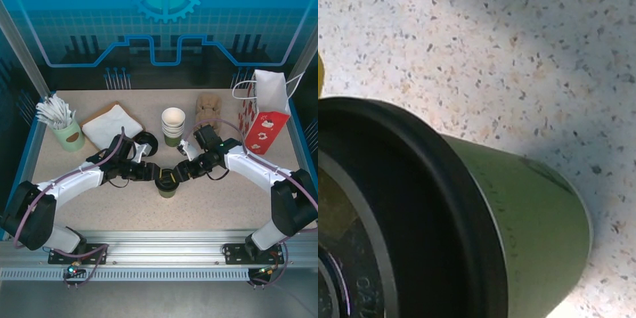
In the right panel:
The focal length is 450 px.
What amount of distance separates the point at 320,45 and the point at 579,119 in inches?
6.69

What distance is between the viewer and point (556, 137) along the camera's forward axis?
19.1 centimetres

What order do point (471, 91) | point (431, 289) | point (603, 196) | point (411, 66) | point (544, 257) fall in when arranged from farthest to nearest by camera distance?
point (411, 66)
point (471, 91)
point (603, 196)
point (544, 257)
point (431, 289)

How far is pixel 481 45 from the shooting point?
212mm

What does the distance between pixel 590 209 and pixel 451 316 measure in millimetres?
112

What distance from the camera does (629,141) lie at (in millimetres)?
176

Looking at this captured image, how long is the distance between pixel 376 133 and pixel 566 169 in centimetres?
11.1

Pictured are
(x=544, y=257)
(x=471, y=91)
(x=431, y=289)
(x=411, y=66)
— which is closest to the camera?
(x=431, y=289)

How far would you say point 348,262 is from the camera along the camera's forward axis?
86mm

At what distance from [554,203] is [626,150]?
0.154 feet

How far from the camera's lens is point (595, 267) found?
181 mm

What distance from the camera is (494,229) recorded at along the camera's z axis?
0.294 feet

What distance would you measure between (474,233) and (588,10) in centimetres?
13.2

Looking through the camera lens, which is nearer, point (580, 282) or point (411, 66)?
point (580, 282)

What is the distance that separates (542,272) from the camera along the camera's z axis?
0.395ft

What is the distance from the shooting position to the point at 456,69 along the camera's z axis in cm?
21.9

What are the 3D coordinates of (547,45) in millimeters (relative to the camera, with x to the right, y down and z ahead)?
(30, -48, 195)

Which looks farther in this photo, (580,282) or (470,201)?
(580,282)

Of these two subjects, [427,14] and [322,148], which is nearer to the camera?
[322,148]

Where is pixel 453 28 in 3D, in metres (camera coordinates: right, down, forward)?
(-0.012, -0.062, 0.221)

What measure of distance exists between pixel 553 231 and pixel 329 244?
7.0 centimetres

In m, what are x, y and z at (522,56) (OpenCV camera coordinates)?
(0.020, -0.044, 0.201)

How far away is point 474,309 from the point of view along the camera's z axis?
8.4cm
